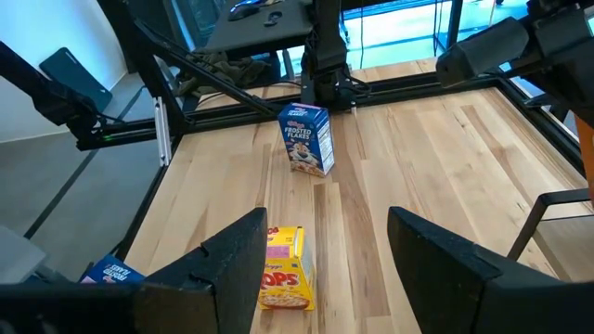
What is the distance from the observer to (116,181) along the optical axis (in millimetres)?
2156

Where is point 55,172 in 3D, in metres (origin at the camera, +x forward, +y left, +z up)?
(2.405, 2.002, -0.039)

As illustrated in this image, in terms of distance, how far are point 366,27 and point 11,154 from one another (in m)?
3.695

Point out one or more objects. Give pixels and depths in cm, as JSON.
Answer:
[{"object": "tabletop", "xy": [408, 176], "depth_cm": 51.2}]

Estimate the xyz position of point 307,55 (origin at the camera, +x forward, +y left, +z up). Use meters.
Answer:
(0.600, -0.010, 0.224)

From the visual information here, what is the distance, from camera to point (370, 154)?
568 mm

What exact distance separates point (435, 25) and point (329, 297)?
3232mm

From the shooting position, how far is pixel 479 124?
57.2cm

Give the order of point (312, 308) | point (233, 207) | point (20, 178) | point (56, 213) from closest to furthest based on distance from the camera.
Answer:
1. point (312, 308)
2. point (233, 207)
3. point (56, 213)
4. point (20, 178)

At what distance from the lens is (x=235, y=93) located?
0.667 metres

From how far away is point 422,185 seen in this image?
49.3 centimetres

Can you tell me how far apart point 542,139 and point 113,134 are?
948 mm

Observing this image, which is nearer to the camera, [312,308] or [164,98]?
[312,308]

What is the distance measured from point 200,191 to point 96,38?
365.5cm

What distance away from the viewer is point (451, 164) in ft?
1.683

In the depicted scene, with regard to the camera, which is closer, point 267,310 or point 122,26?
point 267,310

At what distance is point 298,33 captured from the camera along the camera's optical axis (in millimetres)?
951

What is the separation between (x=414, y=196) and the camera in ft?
1.571
